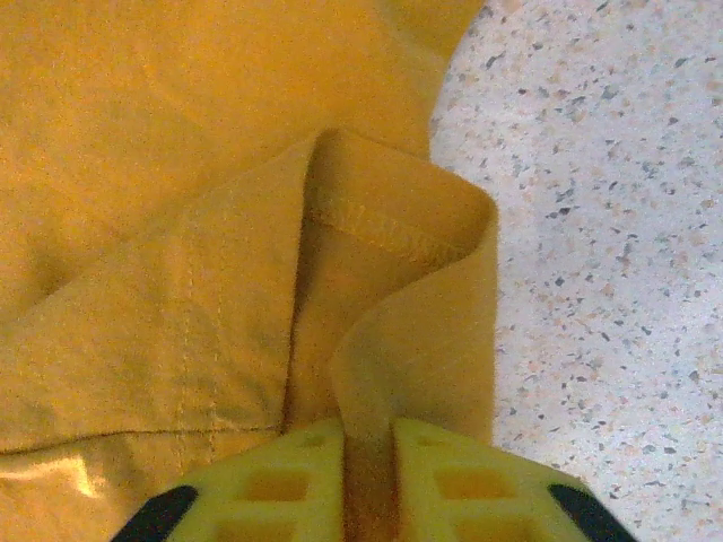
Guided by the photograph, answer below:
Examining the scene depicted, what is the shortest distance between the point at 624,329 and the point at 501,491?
0.085 metres

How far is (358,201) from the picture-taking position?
0.110 metres

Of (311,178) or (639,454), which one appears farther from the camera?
(639,454)

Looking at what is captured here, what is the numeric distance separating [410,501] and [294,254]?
64 millimetres

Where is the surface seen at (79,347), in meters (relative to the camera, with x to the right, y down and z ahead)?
(-0.072, 0.018, 0.111)

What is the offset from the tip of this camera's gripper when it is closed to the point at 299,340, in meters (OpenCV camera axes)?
(-0.017, -0.018, 0.019)

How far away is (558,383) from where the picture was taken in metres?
0.132

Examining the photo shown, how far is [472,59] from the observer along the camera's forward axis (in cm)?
11.9

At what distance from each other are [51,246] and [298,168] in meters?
0.076

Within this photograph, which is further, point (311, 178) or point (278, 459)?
point (311, 178)

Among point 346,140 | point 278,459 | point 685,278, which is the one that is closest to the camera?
point 278,459

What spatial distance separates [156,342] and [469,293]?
0.079 metres

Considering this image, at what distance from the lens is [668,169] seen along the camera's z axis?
12.3 centimetres

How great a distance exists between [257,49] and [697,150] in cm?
12.3

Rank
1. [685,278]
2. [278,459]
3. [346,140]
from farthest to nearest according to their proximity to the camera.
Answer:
1. [685,278]
2. [346,140]
3. [278,459]

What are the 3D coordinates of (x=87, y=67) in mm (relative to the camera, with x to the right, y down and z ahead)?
(-73, -55, 116)

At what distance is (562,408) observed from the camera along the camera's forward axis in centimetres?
13.4

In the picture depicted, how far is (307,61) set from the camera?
0.367 ft

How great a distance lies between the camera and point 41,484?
116 millimetres

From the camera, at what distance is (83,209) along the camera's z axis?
0.396ft

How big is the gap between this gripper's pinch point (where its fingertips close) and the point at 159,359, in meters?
0.058

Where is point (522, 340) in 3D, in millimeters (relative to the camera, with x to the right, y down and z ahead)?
(47, 19, 131)

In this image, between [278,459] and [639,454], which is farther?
[639,454]

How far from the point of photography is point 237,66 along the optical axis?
0.114 m

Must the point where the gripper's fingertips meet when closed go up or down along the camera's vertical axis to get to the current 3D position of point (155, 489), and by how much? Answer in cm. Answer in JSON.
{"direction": "down", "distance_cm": 2.1}

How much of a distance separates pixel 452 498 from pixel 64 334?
0.101m

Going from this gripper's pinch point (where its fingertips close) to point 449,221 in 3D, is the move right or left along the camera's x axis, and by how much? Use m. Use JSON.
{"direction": "right", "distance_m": 0.020}
